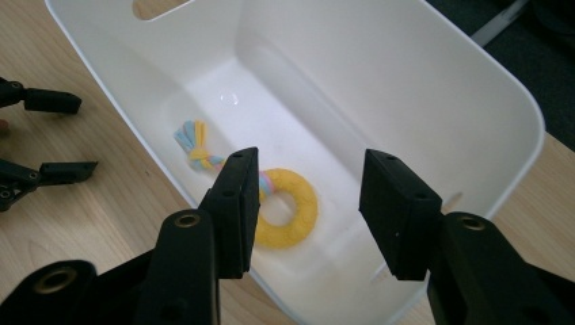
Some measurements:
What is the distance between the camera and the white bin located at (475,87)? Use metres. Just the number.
0.204
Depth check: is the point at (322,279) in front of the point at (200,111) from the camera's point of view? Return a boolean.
True
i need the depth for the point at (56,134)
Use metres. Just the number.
0.286
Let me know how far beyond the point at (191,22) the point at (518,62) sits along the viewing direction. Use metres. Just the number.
0.946
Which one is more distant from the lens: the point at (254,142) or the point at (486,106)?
point at (254,142)
